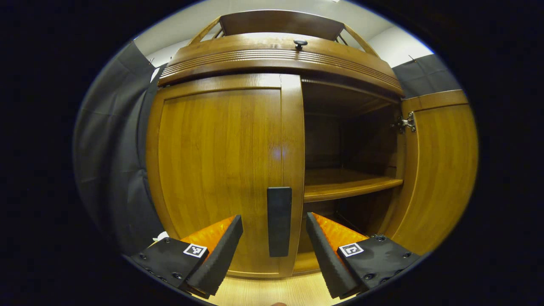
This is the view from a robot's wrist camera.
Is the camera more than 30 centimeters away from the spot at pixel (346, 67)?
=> no
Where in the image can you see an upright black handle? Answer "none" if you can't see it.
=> (279, 221)
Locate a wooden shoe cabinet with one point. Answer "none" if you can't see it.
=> (276, 59)
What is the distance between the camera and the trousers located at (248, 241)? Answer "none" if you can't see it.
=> none
